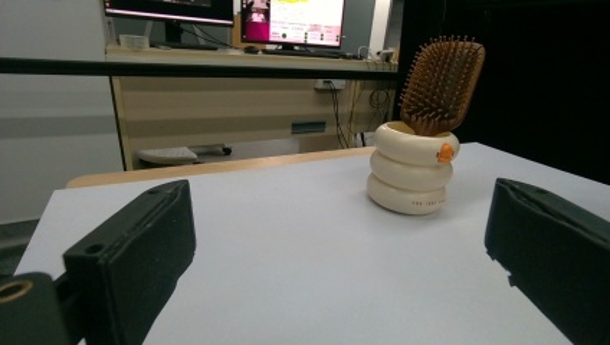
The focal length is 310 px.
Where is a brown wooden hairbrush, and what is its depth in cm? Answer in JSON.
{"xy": [448, 62], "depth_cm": 38.8}
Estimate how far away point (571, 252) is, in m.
0.07
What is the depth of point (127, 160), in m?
1.34
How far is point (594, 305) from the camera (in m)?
0.06
